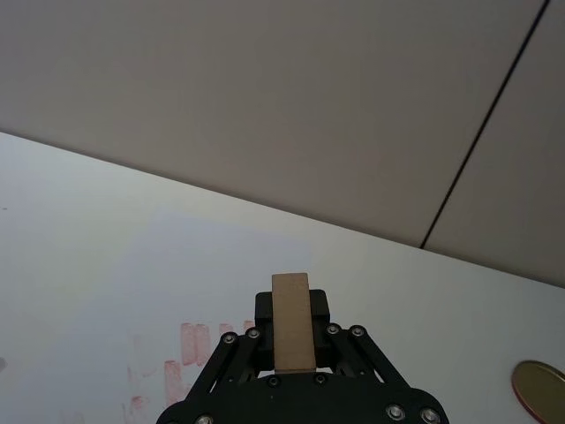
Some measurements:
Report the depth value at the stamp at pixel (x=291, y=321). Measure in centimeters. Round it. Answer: about 16 centimeters
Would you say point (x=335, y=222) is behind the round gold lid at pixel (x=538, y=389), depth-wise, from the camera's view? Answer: yes
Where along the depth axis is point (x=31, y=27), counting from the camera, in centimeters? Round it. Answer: about 42 centimeters
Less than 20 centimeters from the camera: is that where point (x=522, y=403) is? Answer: no
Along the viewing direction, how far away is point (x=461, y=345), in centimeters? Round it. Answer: about 35 centimeters
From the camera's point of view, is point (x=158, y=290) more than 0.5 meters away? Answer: no
